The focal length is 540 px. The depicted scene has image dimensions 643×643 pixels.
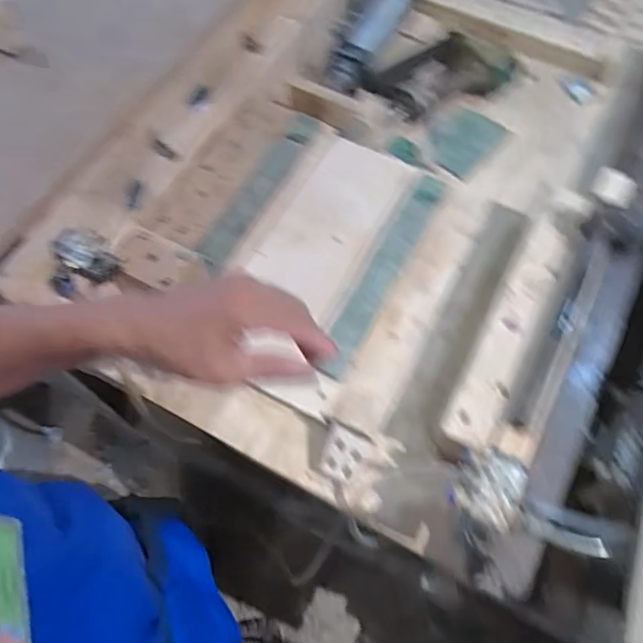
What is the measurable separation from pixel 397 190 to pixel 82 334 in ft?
1.83

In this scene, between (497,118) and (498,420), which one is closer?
(498,420)

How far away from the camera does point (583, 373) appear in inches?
24.88

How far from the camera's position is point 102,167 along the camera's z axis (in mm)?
747

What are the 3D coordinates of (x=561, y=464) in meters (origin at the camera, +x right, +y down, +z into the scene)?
(0.277, 0.166, 0.613)

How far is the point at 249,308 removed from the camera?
1.312ft

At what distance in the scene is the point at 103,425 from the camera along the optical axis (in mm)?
1509

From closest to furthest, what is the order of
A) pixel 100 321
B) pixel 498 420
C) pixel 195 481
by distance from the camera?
pixel 100 321 → pixel 498 420 → pixel 195 481

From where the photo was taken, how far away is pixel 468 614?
1139mm

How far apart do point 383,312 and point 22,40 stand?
2.123 feet

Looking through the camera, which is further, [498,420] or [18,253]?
[18,253]

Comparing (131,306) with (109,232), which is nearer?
(131,306)

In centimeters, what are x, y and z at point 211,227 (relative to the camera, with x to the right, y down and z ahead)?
(-15.4, -13.2, 75.9)

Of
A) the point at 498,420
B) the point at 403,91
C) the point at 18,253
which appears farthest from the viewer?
the point at 403,91

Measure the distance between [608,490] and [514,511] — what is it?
0.436 ft

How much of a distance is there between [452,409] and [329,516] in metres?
0.56

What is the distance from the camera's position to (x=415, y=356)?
0.72 meters

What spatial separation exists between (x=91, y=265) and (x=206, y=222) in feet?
0.53

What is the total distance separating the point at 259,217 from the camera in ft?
2.62

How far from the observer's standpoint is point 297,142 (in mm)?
869

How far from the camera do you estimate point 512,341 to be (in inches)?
25.74

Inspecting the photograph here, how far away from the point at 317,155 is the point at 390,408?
0.43m

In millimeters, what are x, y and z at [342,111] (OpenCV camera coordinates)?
(34, -340, 887)
